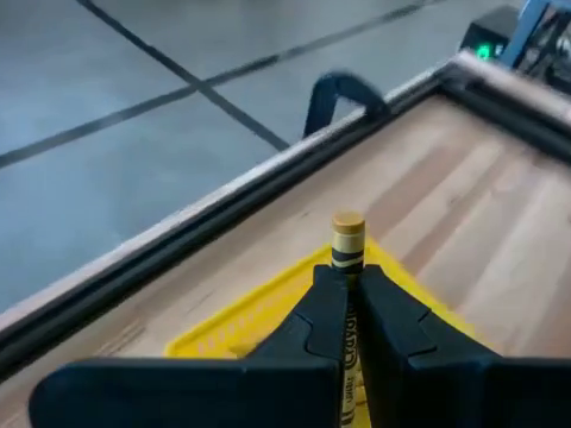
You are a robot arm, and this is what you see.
Seen from the camera, the yellow-gold crayon at (346, 238) lies at a depth of 96 mm.
The spot at pixel (261, 303) and the spot at pixel (104, 246) differ in depth, and the closer of them is the spot at pixel (261, 303).
The camera is separated from the spot at pixel (281, 281) by 245 mm.
Out of the spot at pixel (38, 139) and the spot at pixel (325, 67), the one further from the camera is the spot at pixel (325, 67).
From the look of it, the spot at pixel (143, 180) is 1573 mm from the camera.
The estimated depth of the spot at pixel (299, 310) from the camera is 75 mm.
